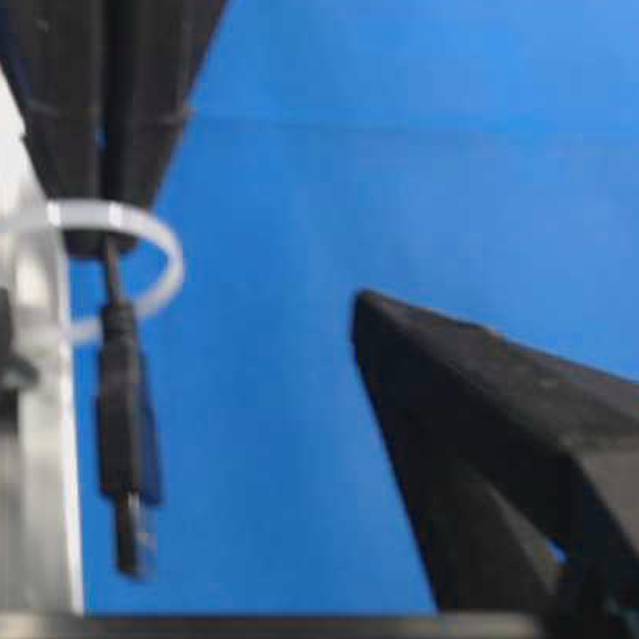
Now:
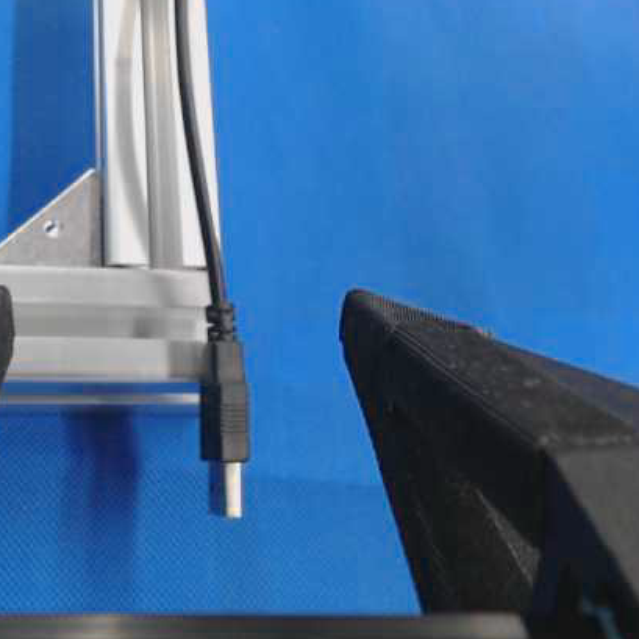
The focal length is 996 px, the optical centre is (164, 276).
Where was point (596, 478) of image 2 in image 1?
on the gripper
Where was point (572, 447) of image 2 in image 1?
on the gripper
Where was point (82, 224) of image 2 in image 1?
out of view
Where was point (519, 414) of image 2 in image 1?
on the gripper
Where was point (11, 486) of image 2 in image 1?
out of view
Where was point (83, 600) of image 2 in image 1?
out of view
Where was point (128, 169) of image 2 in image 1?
out of view
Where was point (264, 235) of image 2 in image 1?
out of view
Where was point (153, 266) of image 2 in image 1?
out of view
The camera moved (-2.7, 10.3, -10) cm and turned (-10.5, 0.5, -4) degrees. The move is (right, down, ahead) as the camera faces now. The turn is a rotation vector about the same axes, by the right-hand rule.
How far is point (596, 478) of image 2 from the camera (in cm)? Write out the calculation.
Match in image 1: it moves with the camera, so can't triangulate
Estimated depth: about 7.7 cm
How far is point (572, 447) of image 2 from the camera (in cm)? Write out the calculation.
Match in image 1: it moves with the camera, so can't triangulate
Estimated depth: about 8.1 cm
